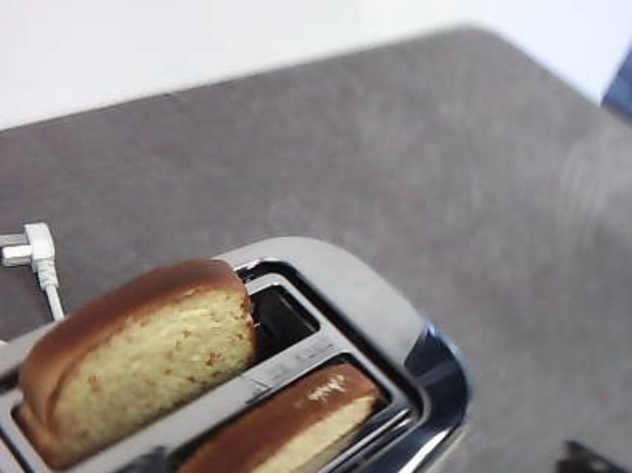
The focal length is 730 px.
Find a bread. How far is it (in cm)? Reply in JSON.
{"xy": [159, 340], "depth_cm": 30.9}
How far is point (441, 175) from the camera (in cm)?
79.7
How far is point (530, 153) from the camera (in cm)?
87.1
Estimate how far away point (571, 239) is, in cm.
77.4
